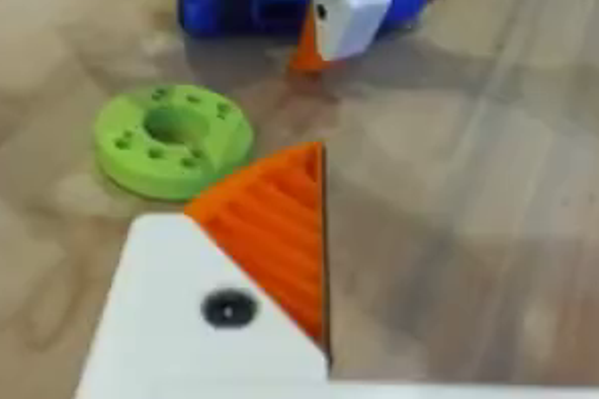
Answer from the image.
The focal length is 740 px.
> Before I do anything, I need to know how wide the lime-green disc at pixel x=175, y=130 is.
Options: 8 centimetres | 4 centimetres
8 centimetres
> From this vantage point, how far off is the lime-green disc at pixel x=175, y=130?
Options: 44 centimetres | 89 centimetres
44 centimetres
